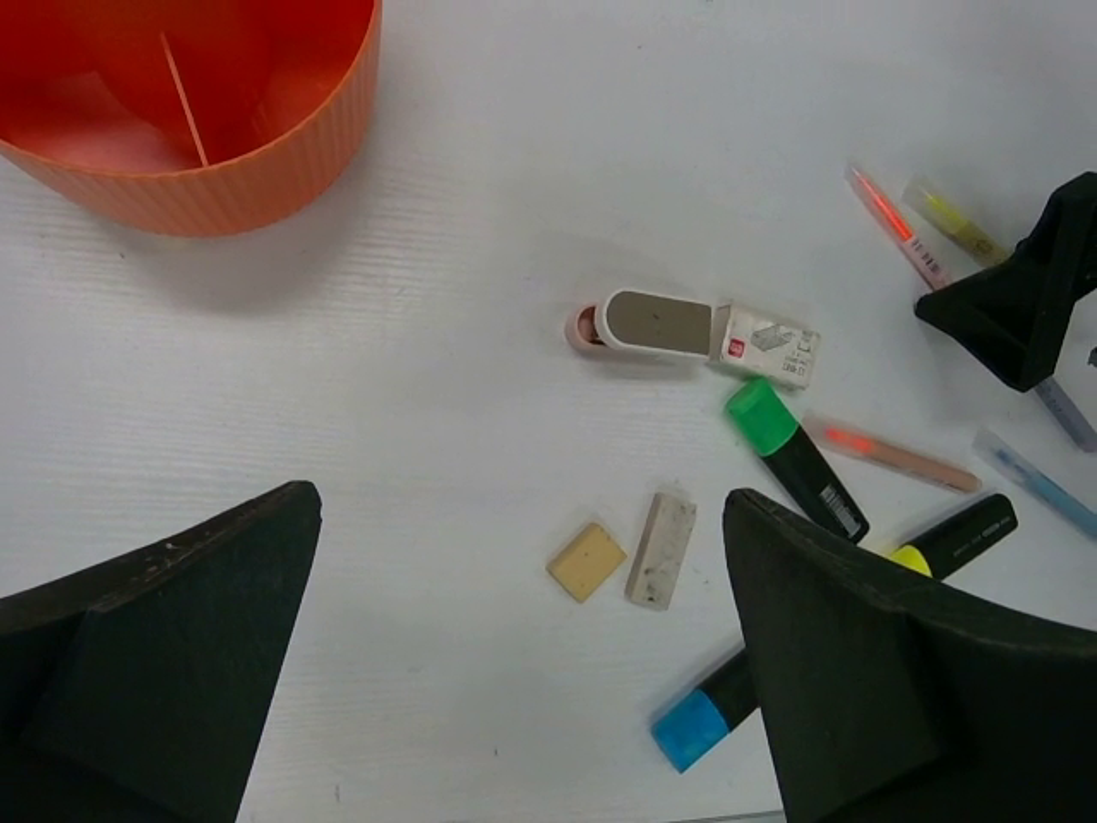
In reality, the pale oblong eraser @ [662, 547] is two centimetres wide.
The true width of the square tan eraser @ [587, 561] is three centimetres.
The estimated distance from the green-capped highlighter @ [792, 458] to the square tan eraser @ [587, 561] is twelve centimetres.
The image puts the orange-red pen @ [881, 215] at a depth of thirty-seven centimetres.
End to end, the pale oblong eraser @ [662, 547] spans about six centimetres.
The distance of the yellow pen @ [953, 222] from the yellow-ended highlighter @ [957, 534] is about eighteen centimetres.
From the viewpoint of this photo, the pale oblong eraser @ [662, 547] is thirty-two centimetres away.
